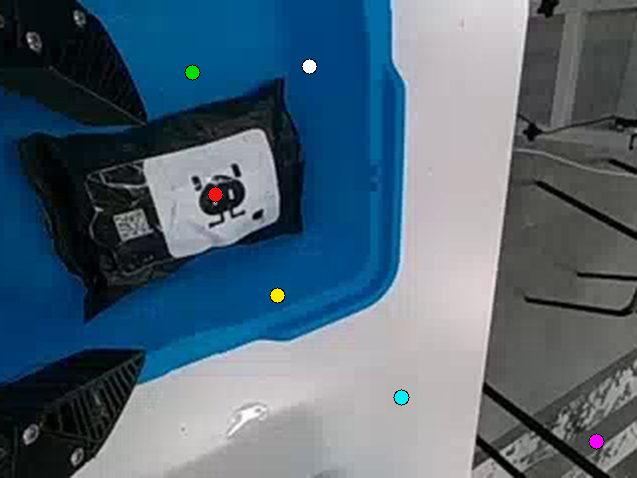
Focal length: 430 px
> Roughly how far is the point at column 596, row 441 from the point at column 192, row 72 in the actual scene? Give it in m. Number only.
3.769
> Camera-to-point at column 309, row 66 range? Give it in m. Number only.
0.231
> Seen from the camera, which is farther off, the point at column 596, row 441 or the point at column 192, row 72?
point at column 596, row 441
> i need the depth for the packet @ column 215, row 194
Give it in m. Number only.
0.217
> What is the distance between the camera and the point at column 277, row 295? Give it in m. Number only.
0.232
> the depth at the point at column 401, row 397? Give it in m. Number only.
0.420
